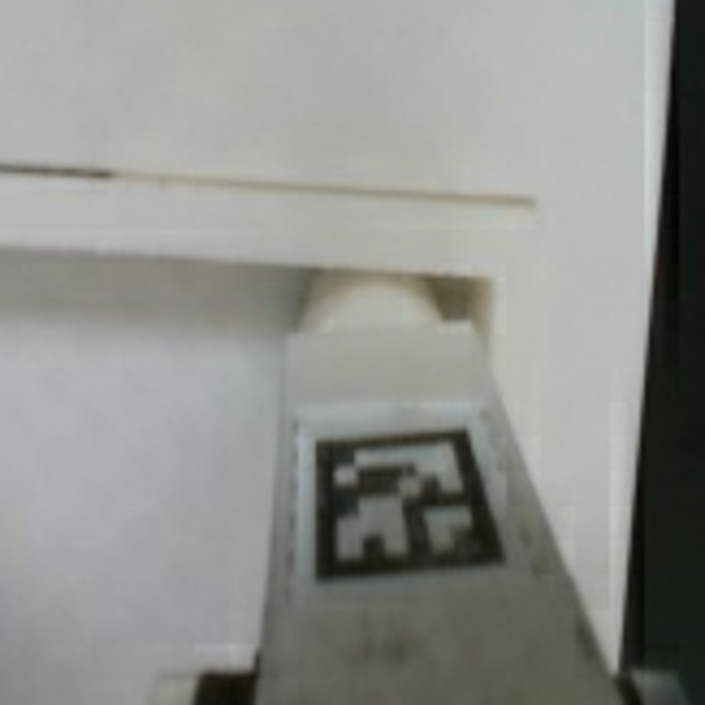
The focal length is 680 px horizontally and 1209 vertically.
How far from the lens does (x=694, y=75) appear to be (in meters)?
0.137

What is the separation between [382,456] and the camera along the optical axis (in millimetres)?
85

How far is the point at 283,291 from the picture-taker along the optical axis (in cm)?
14.2

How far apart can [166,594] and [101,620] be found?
0.015 meters

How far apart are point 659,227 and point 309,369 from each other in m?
0.084

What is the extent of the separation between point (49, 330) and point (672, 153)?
130 millimetres

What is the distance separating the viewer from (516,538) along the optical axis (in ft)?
0.244

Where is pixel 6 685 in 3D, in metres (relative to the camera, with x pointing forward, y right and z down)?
(0.158, -0.078, 0.043)

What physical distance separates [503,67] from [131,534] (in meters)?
0.097

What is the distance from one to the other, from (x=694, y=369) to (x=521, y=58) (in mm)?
66

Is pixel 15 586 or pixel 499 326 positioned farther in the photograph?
pixel 15 586

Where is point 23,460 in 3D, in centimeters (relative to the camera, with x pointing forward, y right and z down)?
(14.9, -7.0, 1.3)

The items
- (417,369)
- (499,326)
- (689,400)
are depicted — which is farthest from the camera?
(689,400)

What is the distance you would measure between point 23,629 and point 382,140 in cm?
10.5

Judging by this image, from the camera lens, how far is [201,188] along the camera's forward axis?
0.114m

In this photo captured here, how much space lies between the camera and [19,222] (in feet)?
0.377

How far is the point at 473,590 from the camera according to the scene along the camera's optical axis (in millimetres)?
70

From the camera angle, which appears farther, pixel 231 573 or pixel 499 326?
pixel 231 573

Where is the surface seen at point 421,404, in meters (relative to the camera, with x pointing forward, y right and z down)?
(0.091, 0.009, 0.004)

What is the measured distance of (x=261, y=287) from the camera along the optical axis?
5.60 inches

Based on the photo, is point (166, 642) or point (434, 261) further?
point (166, 642)

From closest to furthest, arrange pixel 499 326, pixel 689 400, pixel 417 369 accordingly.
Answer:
pixel 417 369
pixel 499 326
pixel 689 400

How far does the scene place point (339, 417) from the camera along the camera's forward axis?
0.090 m
